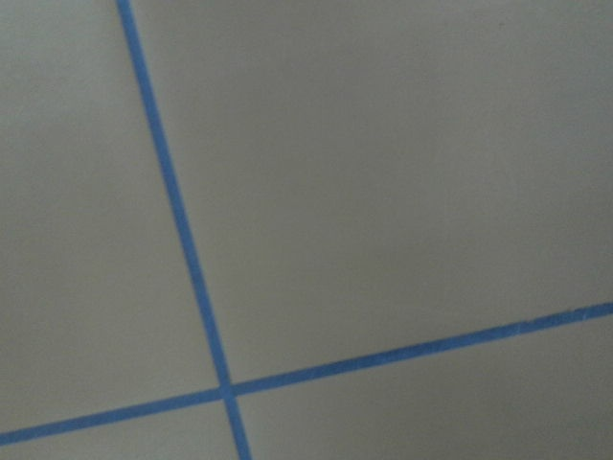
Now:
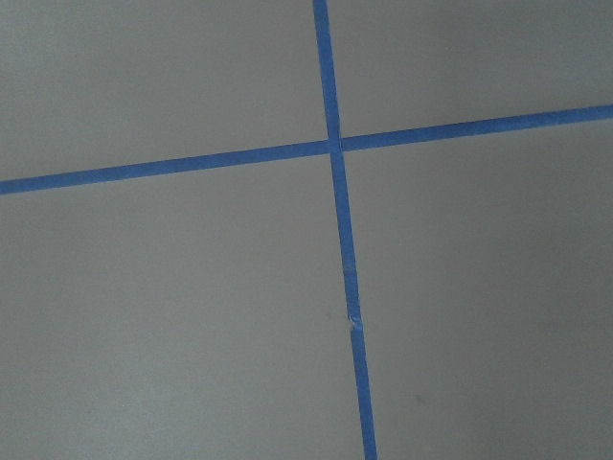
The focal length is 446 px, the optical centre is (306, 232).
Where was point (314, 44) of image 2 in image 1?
[196, 300]
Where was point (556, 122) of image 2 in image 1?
[432, 350]
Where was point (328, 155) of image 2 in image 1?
[221, 401]
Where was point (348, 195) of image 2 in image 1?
[243, 435]
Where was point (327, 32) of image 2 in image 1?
[206, 288]
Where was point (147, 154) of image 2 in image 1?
[49, 414]
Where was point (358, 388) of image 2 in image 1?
out of view
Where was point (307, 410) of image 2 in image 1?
out of view
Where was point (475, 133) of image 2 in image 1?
[357, 368]
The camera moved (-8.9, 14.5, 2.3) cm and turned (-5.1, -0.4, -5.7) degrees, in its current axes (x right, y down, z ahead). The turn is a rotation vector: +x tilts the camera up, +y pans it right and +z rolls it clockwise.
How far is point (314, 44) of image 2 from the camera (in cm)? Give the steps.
In image 1: (196, 300)
Lens distortion: small
With the camera's turn undone = (196, 300) rotated by (5.1, 0.4, 5.7) degrees = (196, 249)
Disparity in y = 249 − 44 = 205 px
Pixels from centre = 249 − 232 = 17 px
Depth = (focal length × move down − pixels from centre × move ahead) / disparity = (446 × 14.5 − 17 × 2.3) / 205 = (6467 − 39.1) / 205 = 6427.9 / 205 = 31.4 cm
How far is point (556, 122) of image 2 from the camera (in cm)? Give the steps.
In image 1: (432, 350)
Lens distortion: small
With the camera's turn undone = (432, 350) rotated by (5.1, 0.4, 5.7) degrees = (423, 320)
Disparity in y = 320 − 122 = 198 px
Pixels from centre = 320 − 232 = 88 px
Depth = (focal length × move down − pixels from centre × move ahead) / disparity = (446 × 14.5 − 88 × 2.3) / 198 = (6467 − 202.4) / 198 = 6264.6 / 198 = 31.6 cm
